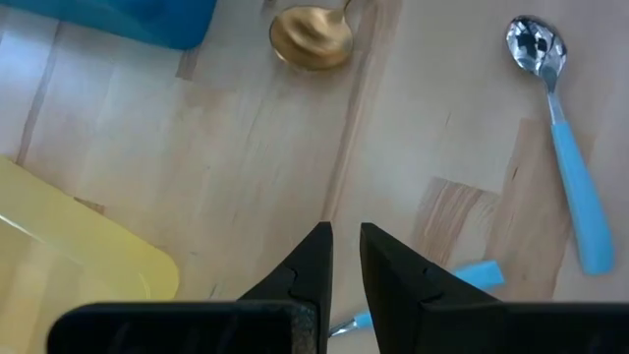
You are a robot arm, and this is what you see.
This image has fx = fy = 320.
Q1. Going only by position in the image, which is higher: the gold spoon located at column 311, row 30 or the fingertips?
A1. In the image, the gold spoon located at column 311, row 30 appears higher than the fingertips.

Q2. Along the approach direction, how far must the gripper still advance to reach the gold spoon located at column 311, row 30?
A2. Estimated 9.5 cm.

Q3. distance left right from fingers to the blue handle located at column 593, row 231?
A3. Roughly 14.4 cm to the right.

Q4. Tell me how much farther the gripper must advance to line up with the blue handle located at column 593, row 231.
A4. 6.0 cm along the approach axis.

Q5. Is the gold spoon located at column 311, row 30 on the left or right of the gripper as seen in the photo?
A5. Looks like left.

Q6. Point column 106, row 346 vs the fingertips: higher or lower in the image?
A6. Point column 106, row 346 is lower in the image.

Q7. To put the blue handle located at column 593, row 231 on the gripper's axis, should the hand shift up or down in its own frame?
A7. Move the gripper down.

